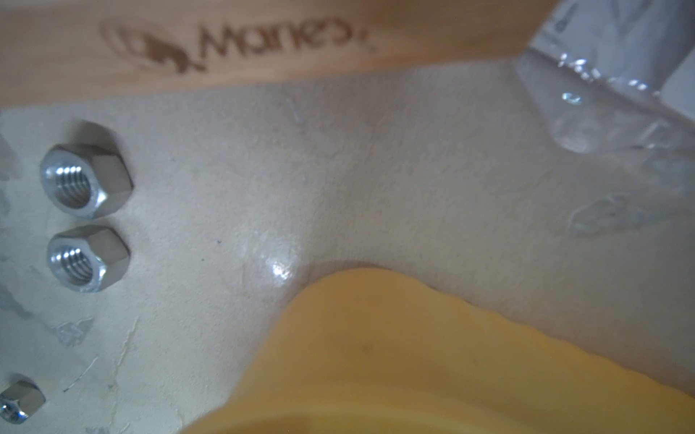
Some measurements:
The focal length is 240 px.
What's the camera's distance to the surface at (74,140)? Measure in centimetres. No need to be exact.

Around 10 cm.

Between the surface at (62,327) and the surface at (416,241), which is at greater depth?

The surface at (62,327).

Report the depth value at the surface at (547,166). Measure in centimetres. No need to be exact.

Around 9 cm.

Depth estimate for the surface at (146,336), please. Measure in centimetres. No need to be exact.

Around 13 cm.

